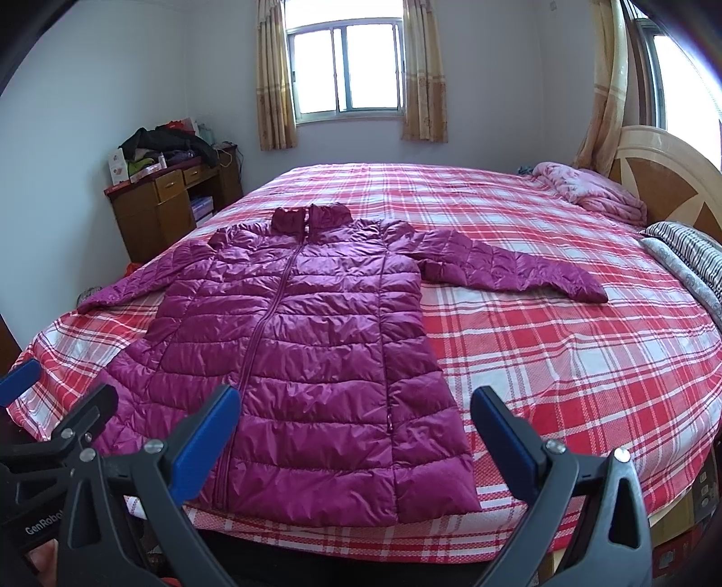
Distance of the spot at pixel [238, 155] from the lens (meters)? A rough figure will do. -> 2.16 meters.
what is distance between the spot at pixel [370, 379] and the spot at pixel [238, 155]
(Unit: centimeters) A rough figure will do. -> 265 centimeters.
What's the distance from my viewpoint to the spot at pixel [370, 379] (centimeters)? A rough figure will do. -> 26 centimeters.
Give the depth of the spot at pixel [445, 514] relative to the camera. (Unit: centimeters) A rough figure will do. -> 16 centimeters.
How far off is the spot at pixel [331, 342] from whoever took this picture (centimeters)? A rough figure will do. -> 31 centimeters.
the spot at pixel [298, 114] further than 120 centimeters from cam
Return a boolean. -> True
